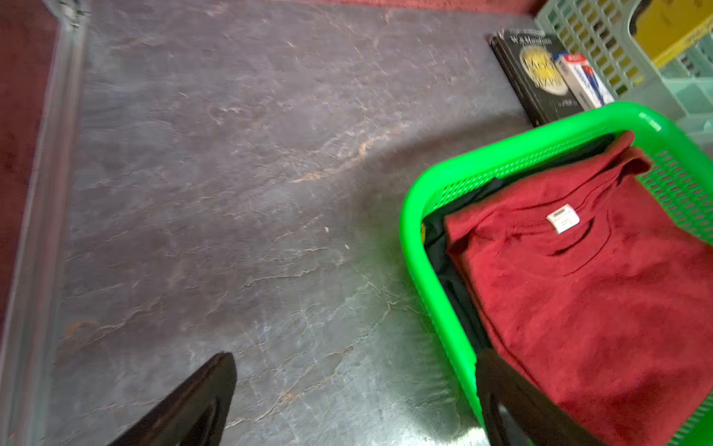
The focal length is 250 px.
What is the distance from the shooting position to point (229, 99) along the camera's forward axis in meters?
0.314

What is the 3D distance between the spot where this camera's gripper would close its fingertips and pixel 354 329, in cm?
16.3

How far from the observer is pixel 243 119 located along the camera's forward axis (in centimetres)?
30.8

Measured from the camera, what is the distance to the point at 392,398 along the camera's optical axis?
0.774 feet

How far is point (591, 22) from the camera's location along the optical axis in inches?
17.28

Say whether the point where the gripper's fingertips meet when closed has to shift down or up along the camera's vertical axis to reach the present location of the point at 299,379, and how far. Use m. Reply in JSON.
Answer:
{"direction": "down", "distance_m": 0.084}

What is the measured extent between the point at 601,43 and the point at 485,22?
0.196 metres

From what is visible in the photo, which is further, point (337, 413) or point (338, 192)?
point (338, 192)

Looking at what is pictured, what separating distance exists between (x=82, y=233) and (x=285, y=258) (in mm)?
185

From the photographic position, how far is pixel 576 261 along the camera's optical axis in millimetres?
269

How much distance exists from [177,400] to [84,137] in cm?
32.9

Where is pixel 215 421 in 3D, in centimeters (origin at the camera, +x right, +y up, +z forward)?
(-4.6, -6.3, 8.4)

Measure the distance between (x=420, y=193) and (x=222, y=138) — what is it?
236 mm

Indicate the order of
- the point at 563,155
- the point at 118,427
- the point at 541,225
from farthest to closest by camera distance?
the point at 563,155 > the point at 541,225 > the point at 118,427

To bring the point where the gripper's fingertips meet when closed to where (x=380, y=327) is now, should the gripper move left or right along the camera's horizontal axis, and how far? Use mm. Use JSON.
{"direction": "right", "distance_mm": 27}

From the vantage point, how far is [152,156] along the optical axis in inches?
10.61

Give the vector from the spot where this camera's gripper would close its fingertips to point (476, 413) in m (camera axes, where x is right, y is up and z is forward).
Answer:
(0.093, -0.086, 0.094)

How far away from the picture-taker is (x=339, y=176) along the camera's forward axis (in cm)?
30.7

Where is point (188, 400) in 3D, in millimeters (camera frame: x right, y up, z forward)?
(-47, -48, 71)

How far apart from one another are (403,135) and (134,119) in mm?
324

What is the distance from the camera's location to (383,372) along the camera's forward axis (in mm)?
242

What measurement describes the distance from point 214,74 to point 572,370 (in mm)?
502

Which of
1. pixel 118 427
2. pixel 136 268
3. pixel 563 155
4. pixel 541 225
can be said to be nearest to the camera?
pixel 118 427

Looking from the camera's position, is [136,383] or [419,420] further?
[419,420]

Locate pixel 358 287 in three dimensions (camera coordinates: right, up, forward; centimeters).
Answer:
(0.4, -6.6, 26.5)

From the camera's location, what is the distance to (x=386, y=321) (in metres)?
0.259
